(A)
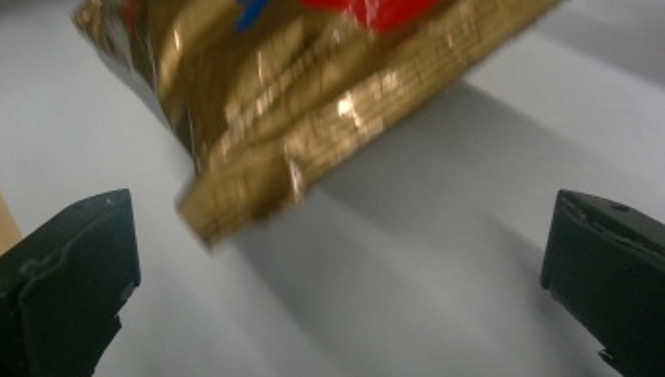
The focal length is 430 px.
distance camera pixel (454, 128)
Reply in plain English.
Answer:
I'd say 13.1 centimetres.
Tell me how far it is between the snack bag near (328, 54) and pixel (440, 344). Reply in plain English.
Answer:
Somewhere around 7.5 centimetres.
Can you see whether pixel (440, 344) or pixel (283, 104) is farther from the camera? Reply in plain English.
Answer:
Probably pixel (440, 344).
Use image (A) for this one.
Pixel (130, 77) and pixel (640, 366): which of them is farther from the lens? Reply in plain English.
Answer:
I'd go with pixel (130, 77).
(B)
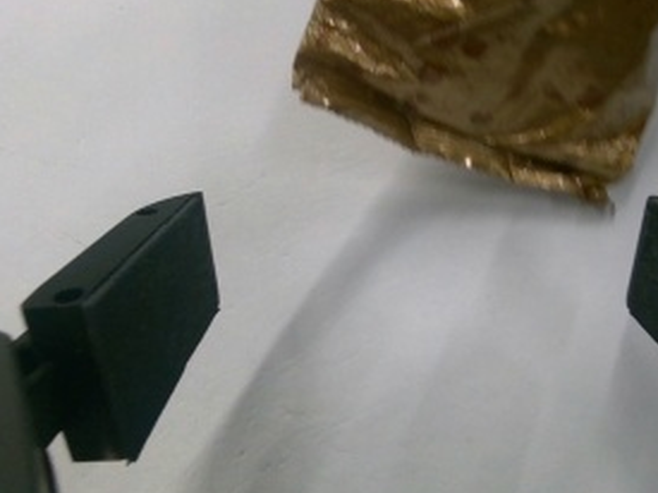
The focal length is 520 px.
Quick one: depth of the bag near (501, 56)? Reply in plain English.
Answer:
It's 11.0 centimetres away.
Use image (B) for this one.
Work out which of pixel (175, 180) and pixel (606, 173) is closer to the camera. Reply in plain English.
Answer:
Looks like pixel (606, 173).
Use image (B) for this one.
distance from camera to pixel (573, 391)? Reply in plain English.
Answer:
Roughly 11.3 centimetres.
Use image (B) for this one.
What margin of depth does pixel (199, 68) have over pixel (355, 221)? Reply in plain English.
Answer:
by 4.0 centimetres
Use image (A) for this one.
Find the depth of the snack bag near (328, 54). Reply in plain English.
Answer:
About 8.9 centimetres.
